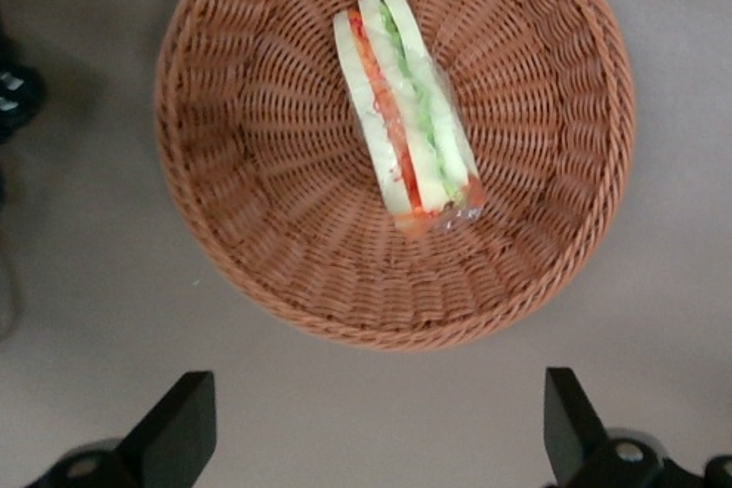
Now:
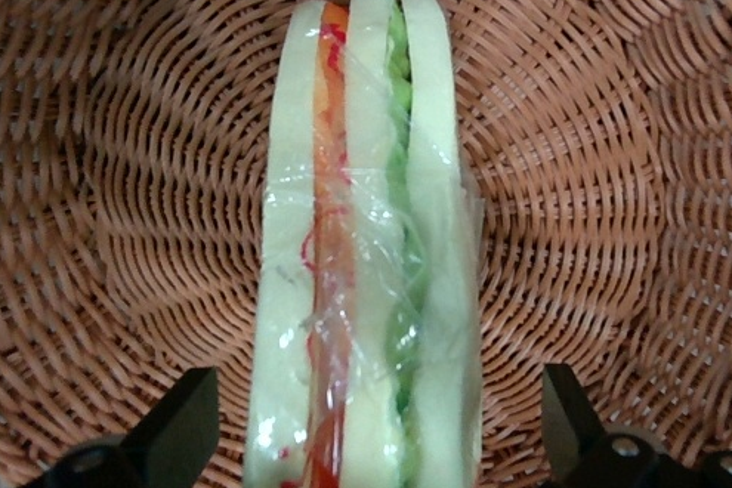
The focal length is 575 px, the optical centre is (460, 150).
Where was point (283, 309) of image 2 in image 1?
[373, 126]
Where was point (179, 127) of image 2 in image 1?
[290, 103]
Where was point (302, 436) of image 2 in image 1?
[396, 162]
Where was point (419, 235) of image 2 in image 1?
[419, 85]
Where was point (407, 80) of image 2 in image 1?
[396, 31]
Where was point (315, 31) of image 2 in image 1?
[347, 24]
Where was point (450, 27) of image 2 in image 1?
[410, 5]
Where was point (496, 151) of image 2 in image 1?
[454, 61]
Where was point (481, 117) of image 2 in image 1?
[441, 46]
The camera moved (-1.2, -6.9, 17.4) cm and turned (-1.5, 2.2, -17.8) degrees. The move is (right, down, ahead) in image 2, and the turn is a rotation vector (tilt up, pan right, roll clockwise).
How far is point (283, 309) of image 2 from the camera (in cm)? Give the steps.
Match in image 1: (373, 126)
Lens distortion: small
Corrected for the turn = (373, 126) rotated by (1.5, -2.2, 17.8) degrees = (364, 82)
Parallax in y = 82 - 309 = -227 px
Pixels from centre = 82 - 150 = -68 px
Depth = (focal length * move down - pixels from centre * move ahead) / parallax = (575 * (-6.9) - (-68) * 17.4) / (-227) = (-3967.5 - (-1183.2)) / (-227) = -2784.3 / (-227) = 12.3 cm
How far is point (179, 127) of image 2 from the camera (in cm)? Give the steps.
Match in image 1: (290, 103)
Lens distortion: small
Corrected for the turn = (290, 103) rotated by (1.5, -2.2, 17.8) degrees = (291, 33)
Parallax in x = 291 - 179 = 112 px
Pixels from centre = 291 - 460 = -169 px
Depth = (focal length * move right - pixels from centre * move ahead) / parallax = (575 * (-1.2) - (-169) * 17.4) / 112 = (-690 - (-2940.6)) / 112 = 2250.6 / 112 = 20.1 cm
